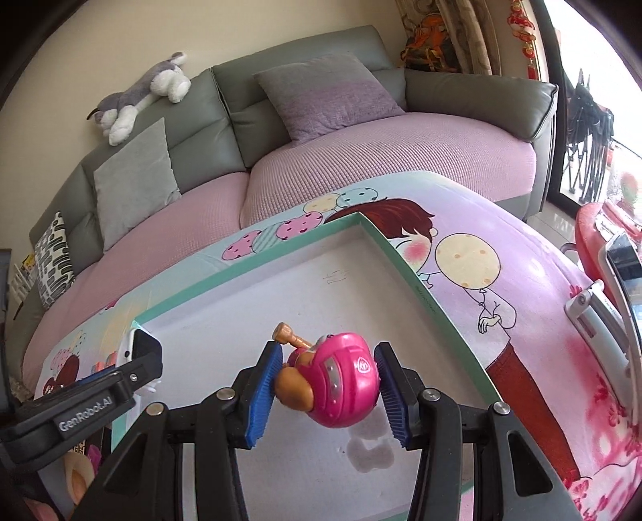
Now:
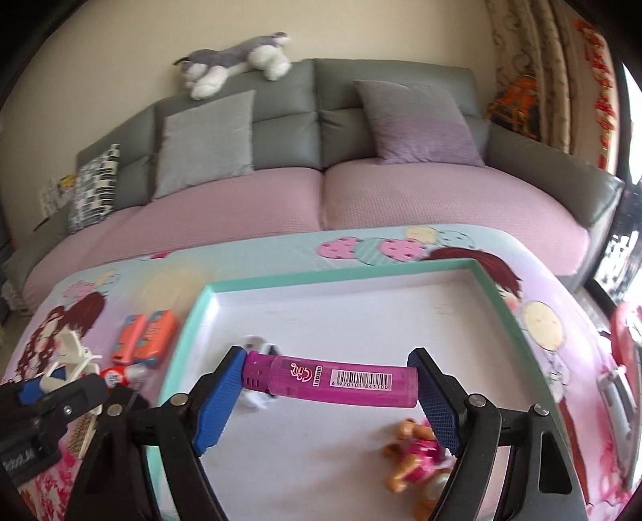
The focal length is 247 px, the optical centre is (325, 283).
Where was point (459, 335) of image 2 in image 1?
[351, 301]
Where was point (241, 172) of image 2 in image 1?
[170, 200]
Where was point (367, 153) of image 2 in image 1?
[284, 139]
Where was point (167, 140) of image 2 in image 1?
[99, 193]
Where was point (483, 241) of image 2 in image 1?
[390, 189]
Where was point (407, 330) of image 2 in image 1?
[294, 311]
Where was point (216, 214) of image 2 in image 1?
[150, 249]
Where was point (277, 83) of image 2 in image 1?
[182, 104]
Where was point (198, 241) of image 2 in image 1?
[138, 280]
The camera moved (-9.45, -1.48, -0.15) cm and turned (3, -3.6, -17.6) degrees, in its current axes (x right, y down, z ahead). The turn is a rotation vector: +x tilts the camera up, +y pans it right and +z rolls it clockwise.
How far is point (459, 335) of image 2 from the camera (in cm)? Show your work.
Match in image 1: (351, 301)
Lens distortion: too large to triangulate
Estimated depth ≈ 19.7 cm
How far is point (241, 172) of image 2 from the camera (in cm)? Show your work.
Match in image 1: (170, 200)
Lens distortion: too large to triangulate
Estimated depth ≈ 73.0 cm
